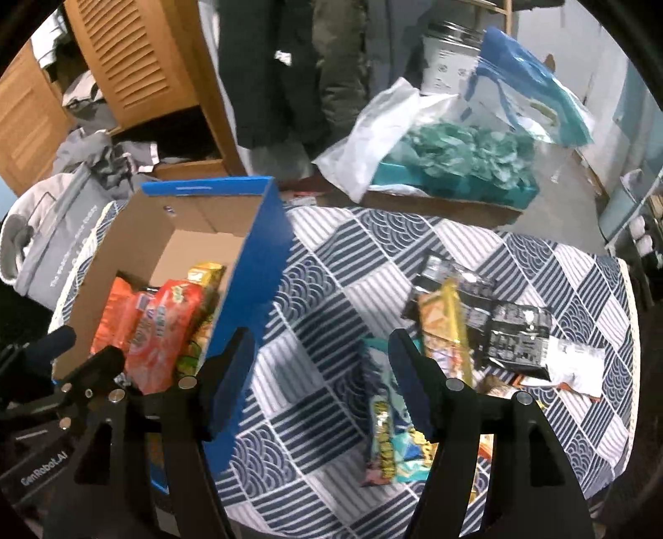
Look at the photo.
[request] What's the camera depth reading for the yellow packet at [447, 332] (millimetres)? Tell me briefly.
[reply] The yellow packet at [447, 332] sits about 214 mm away.
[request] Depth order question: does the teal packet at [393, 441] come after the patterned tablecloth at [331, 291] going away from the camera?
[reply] No
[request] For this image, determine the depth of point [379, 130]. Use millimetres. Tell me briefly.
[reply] That's 402 mm.
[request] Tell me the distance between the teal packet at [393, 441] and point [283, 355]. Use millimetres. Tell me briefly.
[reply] ~145 mm
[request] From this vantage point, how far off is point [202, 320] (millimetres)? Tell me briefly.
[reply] Its depth is about 263 mm.
